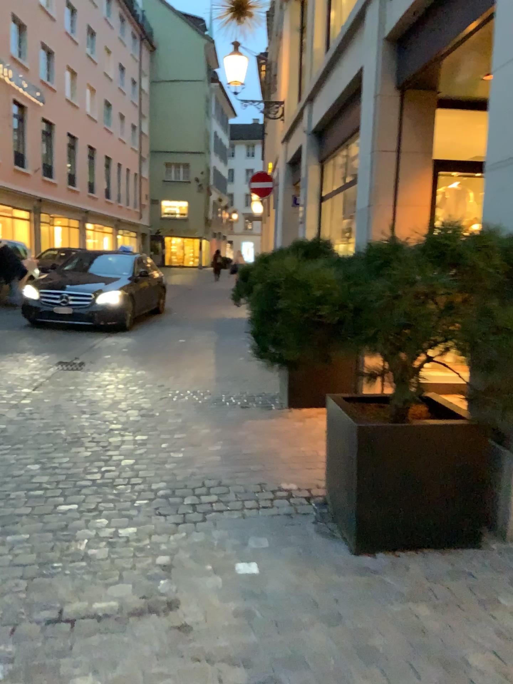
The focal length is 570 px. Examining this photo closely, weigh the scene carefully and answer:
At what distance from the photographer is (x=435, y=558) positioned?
2.47 meters

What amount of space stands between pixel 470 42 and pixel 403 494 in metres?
2.95

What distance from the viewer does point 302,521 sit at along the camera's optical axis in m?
2.84

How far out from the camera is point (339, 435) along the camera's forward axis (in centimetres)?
268

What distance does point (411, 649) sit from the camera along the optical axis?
1.89 m

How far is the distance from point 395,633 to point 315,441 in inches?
83.0

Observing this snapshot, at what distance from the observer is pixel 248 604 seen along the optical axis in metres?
2.12

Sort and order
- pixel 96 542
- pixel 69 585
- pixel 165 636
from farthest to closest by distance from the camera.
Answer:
pixel 96 542 → pixel 69 585 → pixel 165 636

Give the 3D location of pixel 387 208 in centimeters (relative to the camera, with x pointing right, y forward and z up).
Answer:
(112, 483, 107)

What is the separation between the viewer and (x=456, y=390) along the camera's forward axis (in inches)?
98.4

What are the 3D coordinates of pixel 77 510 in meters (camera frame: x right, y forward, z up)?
(-0.91, 2.90, -0.90)

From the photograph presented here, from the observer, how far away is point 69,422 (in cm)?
441

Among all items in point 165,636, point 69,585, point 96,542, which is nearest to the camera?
point 165,636

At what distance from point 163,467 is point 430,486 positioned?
5.54 ft

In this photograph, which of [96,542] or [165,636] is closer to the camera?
[165,636]

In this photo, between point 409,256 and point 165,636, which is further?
point 409,256

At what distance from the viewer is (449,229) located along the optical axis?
8.08 ft

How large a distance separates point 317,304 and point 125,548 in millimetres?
1377

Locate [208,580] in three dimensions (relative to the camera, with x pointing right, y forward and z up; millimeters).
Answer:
(-189, 2283, -987)

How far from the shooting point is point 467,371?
94.6 inches

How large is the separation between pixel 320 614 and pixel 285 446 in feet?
6.16

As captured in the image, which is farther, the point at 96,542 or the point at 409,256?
the point at 96,542

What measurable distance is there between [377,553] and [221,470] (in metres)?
1.24
